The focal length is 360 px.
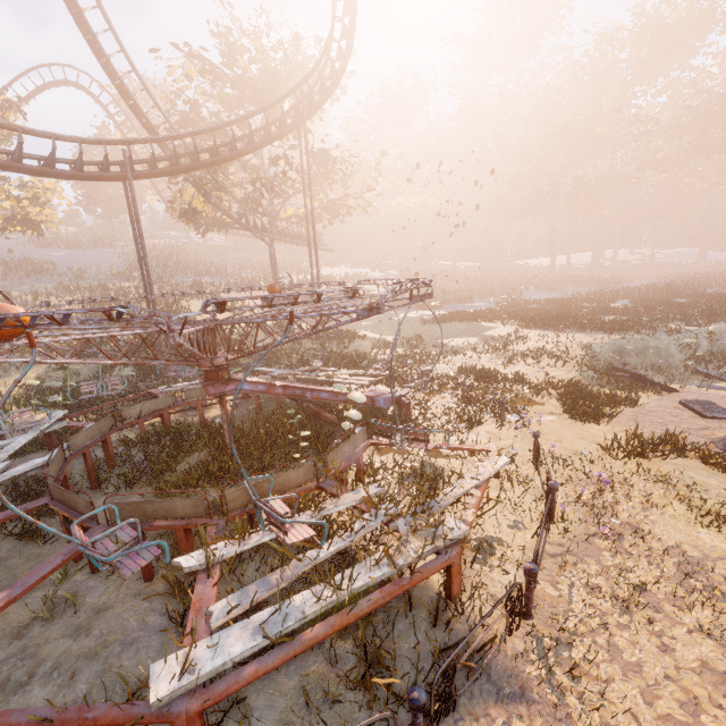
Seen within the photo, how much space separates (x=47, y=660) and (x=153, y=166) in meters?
16.6

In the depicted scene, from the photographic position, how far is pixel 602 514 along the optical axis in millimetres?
5879

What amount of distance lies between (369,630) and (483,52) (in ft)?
243

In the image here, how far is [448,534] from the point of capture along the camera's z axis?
4812mm

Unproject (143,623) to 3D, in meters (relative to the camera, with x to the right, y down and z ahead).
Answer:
(-2.85, 3.38, 4.71)

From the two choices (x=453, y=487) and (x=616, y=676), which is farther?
(x=453, y=487)

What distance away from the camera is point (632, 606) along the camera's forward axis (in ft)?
14.6

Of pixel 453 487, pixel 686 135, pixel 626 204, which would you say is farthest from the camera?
pixel 626 204

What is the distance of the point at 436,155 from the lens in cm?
5219

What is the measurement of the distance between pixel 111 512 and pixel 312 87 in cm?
2031

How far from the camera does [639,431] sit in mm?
8984

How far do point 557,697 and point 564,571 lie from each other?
5.74 feet

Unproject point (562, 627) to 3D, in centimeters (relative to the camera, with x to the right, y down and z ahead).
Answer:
(228, 304, 416)

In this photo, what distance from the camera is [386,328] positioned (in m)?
24.3

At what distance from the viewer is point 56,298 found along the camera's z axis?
104ft

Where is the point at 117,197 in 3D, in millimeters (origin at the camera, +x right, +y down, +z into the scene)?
(-36830, -24752, 54438)

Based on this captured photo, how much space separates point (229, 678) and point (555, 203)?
65.1m

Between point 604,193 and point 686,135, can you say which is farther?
point 604,193

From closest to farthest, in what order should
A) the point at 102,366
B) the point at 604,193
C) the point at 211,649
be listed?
the point at 211,649 → the point at 102,366 → the point at 604,193

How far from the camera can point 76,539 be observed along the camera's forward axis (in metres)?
3.79

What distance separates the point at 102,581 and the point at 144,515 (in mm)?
1492

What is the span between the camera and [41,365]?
19578 mm

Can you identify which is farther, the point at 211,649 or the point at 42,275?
the point at 42,275
